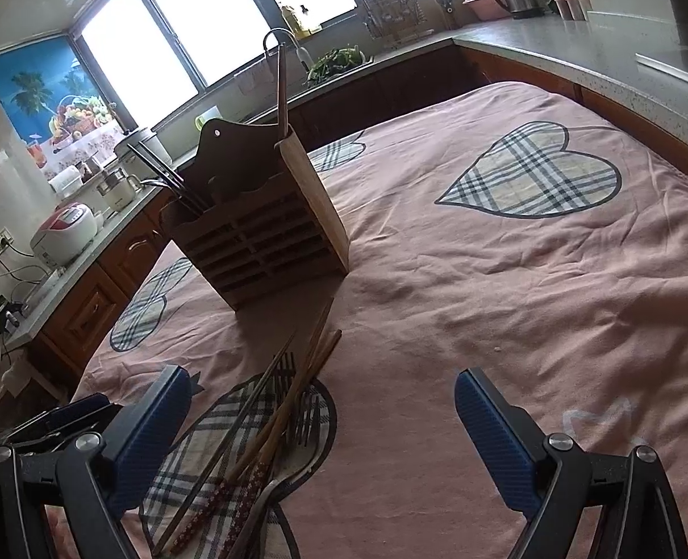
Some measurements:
Does the spot at pixel 151,115 appear deeper in the image than the spot at pixel 245,17?
A. Yes
B. No
-> A
Pick the farther one: the spot at pixel 103,163 or the spot at pixel 378,78.
A. the spot at pixel 103,163
B. the spot at pixel 378,78
-> A
The spot at pixel 151,115 and the spot at pixel 78,371: distance?
A. 0.73m
B. 1.03m
C. 1.44m
D. 2.03m
-> D
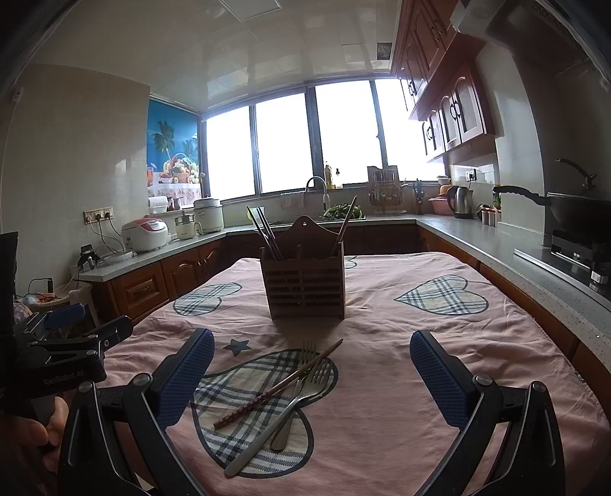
Does the spot at pixel 319,297 appear deeper in the image than the spot at pixel 427,350?
A. Yes
B. No
-> A
Pick the farther one: the spot at pixel 155,286 or the spot at pixel 195,212.
A. the spot at pixel 155,286
B. the spot at pixel 195,212
-> B
The spot at pixel 456,279 and the spot at pixel 319,297: distance?
A. 1.48m
B. 0.71m
C. 0.35m
-> C
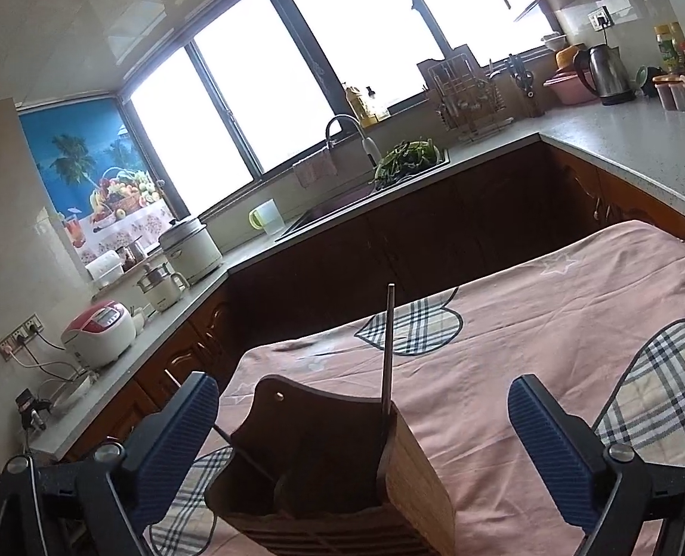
Does the spot at pixel 123,409 appear deeper in the image than the spot at pixel 274,518?
A. Yes
B. No
-> A
Pick the farther one: the spot at pixel 354,90 or the spot at pixel 363,241.
A. the spot at pixel 354,90
B. the spot at pixel 363,241
-> A
The spot at pixel 363,241 and the spot at pixel 361,236: distance?
A. 0.01m
B. 0.02m
-> B
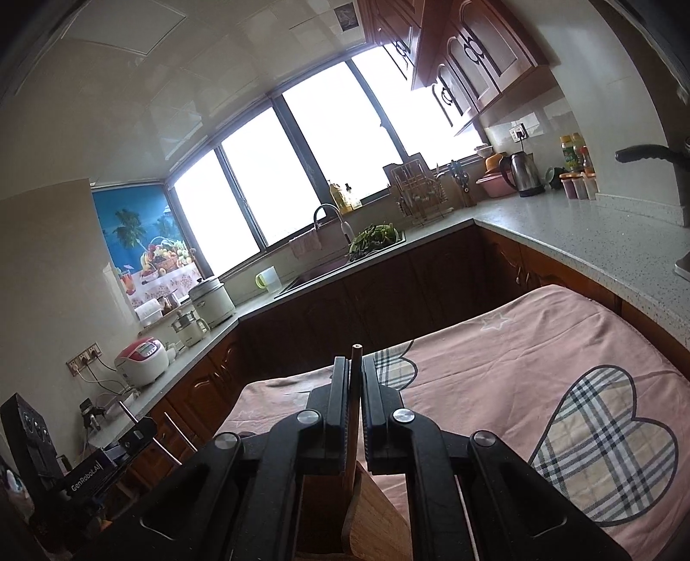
Does the spot at pixel 315,192 appear deeper in the image than the spot at pixel 166,319?
A. Yes
B. No
-> A
Pick the farther one: the spot at pixel 296,291 or the spot at pixel 427,250.
A. the spot at pixel 427,250
B. the spot at pixel 296,291
-> B
The spot at pixel 515,174 and the spot at pixel 315,192: distance?
A. 0.70m
B. 5.99m
C. 2.94m
D. 1.44m
-> D
